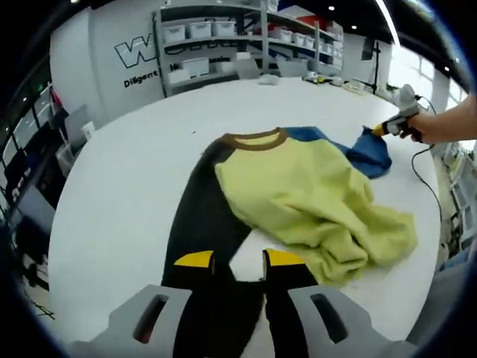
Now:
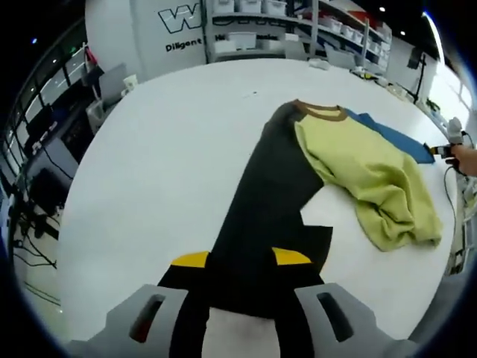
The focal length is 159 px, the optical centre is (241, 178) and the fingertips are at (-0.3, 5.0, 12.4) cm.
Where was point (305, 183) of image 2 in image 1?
[232, 232]
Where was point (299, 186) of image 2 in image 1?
[226, 236]
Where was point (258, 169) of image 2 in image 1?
[183, 223]
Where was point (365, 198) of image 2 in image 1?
[296, 241]
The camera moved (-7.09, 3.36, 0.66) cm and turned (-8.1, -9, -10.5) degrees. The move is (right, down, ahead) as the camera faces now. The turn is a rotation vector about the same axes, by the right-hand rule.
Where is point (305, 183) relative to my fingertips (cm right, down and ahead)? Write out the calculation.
Same point in image 1: (232, 232)
Lens distortion: too large to triangulate
Estimated depth: about 17.4 cm
Right of the camera: about 7.5 cm
Down from the camera: about 0.6 cm
From the fingertips = (right, down, depth) - fingertips = (7.5, 0.6, 17.4) - (-0.3, 5.0, 12.4) = (7.8, -4.4, 5.0) cm
Is that point where the fingertips would close? no
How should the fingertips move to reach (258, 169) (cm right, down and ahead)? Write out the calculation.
Same point in image 1: (183, 223)
Lens distortion: too large to triangulate
Estimated depth: about 18.8 cm
Right of the camera = (x - centre x) * depth / focal length = (258 - 241) * 18.8 / 159 = 2.0 cm
Down from the camera = (y - centre y) * depth / focal length = (169 - 178) * 18.8 / 159 = -1.1 cm
From the fingertips = (right, down, depth) - fingertips = (2.0, -1.1, 18.8) - (-0.3, 5.0, 12.4) = (2.3, -6.1, 6.4) cm
Is that point where the fingertips would close? no
